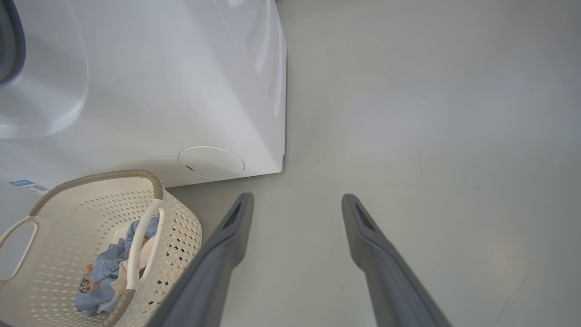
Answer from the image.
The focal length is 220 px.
Of point 48,260 and the machine at pixel 136,91, which is a longer way from the camera?
Answer: point 48,260
Is it point 152,130 or point 359,16 that's farther from the camera?
Answer: point 359,16
Measure the straight-line distance from point 147,184 to the machine at pixel 136,91.
Answer: 0.16m
How distant is point 534,215 from point 48,260?
Answer: 0.74m
Point 215,64 is less than 0.14m from camera, true? Return a boolean.
Answer: false
